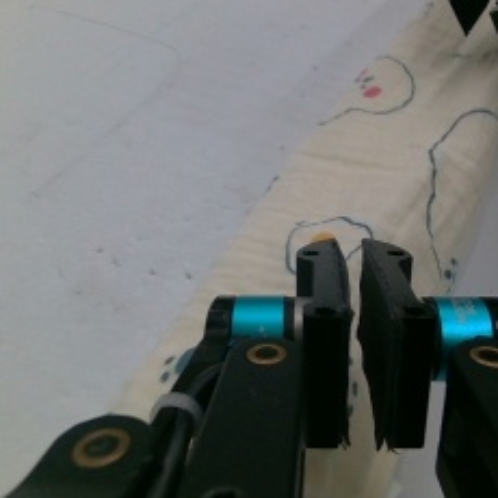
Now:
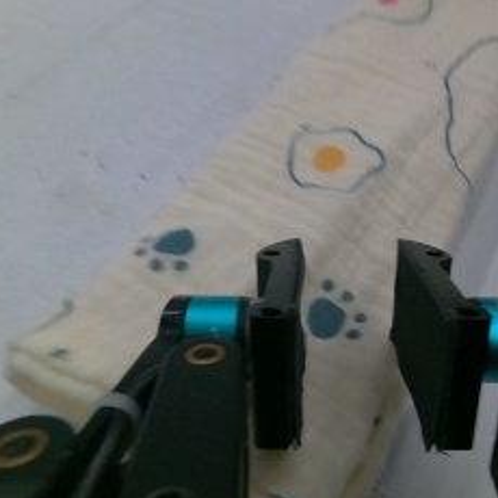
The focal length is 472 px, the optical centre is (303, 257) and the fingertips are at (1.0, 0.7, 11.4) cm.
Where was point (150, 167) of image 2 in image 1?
[159, 263]
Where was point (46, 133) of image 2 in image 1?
[65, 231]
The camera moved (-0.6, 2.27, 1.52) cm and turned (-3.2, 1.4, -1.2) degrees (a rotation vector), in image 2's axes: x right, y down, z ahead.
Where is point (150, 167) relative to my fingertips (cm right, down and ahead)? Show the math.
In image 1: (159, 263)
Lens distortion: small
With the camera's turn undone = (159, 263) rotated by (3.2, -1.4, 1.2) degrees = (146, 233)
Shift in y = 233 − 167 = 66 px
Pixels from centre = 233 − 257 = -24 px
Depth = (focal length × move down − pixels from centre × move ahead) ÷ shift = (472 × 2.27 − (-24) × 1.52) ÷ 66 = (1071.44 − (-36.48)) ÷ 66 = 1107.92 ÷ 66 = 16.8 cm
Right of the camera = (x − centre x) × depth ÷ focal length = (150 − 303) × 16.8 ÷ 472 = -5.4 cm
Down from the camera = (y − centre y) × depth ÷ focal length = (167 − 257) × 16.8 ÷ 472 = -3.2 cm
From the fingertips = (right, down, depth) − fingertips = (-5.4, -3.2, 16.8) − (1.0, 0.7, 11.4) = (-6.4, -3.9, 5.4) cm
Between the fingers? no
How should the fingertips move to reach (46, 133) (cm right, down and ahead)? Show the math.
In image 1: (65, 231)
Lens distortion: small
With the camera's turn undone = (65, 231) rotated by (3.2, -1.4, 1.2) degrees = (50, 199)
Shift in y = 199 − 133 = 66 px
Pixels from centre = 199 − 257 = -58 px
Depth = (focal length × move down − pixels from centre × move ahead) ÷ shift = (472 × 2.27 − (-58) × 1.52) ÷ 66 = (1071.44 − (-88.16)) ÷ 66 = 1159.6 ÷ 66 = 17.6 cm
Right of the camera = (x − centre x) × depth ÷ focal length = (46 − 303) × 17.6 ÷ 472 = -9.6 cm
Down from the camera = (y − centre y) × depth ÷ focal length = (133 − 257) × 17.6 ÷ 472 = -4.6 cm
From the fingertips = (right, down, depth) − fingertips = (-9.6, -4.6, 17.6) − (1.0, 0.7, 11.4) = (-10.6, -5.3, 6.2) cm
Between the fingers? no
